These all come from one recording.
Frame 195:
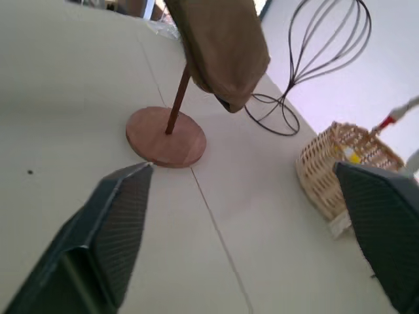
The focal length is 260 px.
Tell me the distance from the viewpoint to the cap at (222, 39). About 29.4 cm.
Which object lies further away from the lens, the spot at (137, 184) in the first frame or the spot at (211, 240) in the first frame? The spot at (211, 240) in the first frame.
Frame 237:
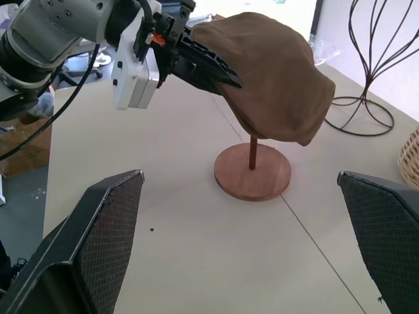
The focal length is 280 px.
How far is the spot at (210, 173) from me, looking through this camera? About 52.7 cm.
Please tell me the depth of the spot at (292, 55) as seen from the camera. About 33.9 cm.
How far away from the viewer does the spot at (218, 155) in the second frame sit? About 55.1 cm.
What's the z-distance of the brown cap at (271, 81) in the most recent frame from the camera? About 33.7 cm.
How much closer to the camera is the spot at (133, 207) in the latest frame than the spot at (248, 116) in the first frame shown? 52.7 cm.
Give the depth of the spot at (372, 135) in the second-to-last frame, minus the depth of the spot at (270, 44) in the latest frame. 22.2 cm.
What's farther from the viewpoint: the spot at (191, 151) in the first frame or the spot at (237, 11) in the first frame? The spot at (191, 151) in the first frame.
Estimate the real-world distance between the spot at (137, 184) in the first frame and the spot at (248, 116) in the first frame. About 56.0 cm.
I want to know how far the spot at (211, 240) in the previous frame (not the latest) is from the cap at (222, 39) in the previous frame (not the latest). About 26.2 cm.
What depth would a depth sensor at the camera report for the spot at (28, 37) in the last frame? About 27.7 cm.
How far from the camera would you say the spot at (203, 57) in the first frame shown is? About 28.4 cm.
